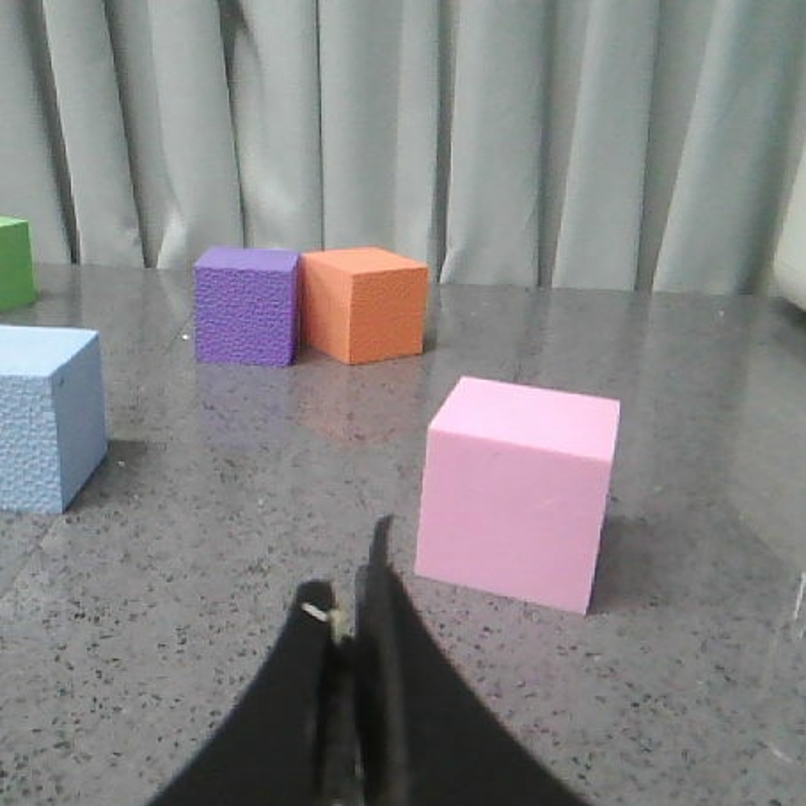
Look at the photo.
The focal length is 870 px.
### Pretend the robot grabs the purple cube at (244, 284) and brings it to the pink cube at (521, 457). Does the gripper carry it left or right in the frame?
Right

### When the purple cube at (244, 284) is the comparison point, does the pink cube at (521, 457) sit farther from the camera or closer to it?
Closer

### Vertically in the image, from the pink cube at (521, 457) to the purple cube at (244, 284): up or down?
Up

